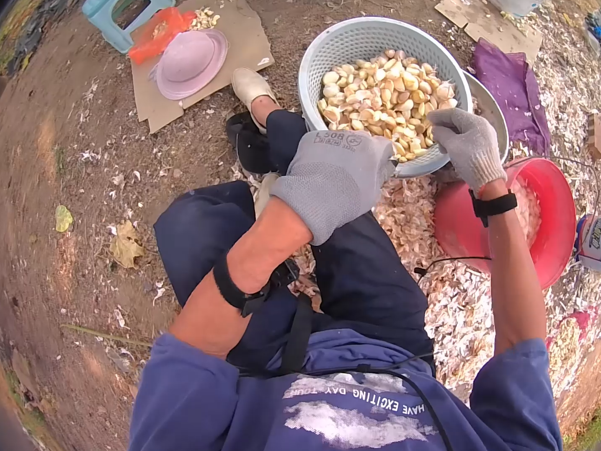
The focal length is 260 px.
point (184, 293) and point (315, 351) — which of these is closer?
point (184, 293)

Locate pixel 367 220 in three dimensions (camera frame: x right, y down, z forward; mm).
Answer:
(110, -9, 413)

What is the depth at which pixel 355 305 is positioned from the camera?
0.410 m

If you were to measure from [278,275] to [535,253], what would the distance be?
2.203 feet

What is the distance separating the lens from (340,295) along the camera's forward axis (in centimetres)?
41.5

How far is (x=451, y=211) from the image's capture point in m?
0.636

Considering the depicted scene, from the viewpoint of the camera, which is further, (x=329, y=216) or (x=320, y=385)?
(x=320, y=385)

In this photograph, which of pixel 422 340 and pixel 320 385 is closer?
pixel 320 385

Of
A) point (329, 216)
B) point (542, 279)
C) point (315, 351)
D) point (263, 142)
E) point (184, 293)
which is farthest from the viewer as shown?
point (263, 142)

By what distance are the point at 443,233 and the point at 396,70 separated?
50.7cm

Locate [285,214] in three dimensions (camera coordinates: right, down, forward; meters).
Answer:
(-0.013, -0.009, 0.223)

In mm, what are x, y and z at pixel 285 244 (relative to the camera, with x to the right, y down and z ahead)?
(-13, 16, 224)

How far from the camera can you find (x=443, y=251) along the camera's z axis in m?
0.729

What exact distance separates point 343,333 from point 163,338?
0.903ft

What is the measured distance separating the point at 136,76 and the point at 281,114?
723 mm

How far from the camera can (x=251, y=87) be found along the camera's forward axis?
2.219 feet

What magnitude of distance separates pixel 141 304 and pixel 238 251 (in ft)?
2.890

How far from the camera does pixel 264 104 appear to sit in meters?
0.668

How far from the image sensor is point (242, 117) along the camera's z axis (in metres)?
0.749

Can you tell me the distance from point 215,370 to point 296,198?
203 mm

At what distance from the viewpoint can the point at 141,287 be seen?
2.791ft

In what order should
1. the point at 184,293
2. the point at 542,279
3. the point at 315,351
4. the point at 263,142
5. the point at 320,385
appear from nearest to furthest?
the point at 320,385, the point at 184,293, the point at 315,351, the point at 542,279, the point at 263,142

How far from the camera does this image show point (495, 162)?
10.05 inches
